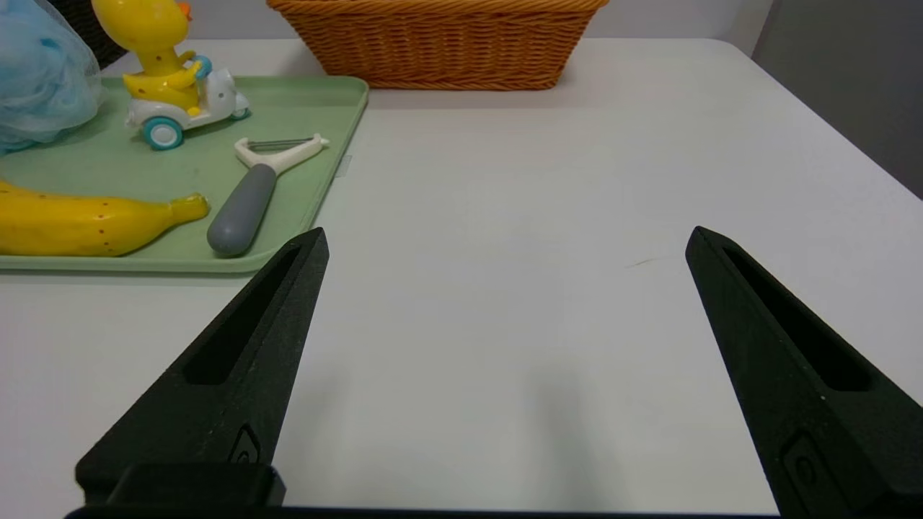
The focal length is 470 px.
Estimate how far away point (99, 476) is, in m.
0.058
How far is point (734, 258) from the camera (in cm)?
10.4
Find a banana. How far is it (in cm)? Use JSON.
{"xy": [53, 224], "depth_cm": 25.4}
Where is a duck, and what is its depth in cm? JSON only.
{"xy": [146, 24], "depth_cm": 31.8}
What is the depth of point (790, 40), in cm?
60.2
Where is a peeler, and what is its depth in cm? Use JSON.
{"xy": [232, 229], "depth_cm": 26.7}
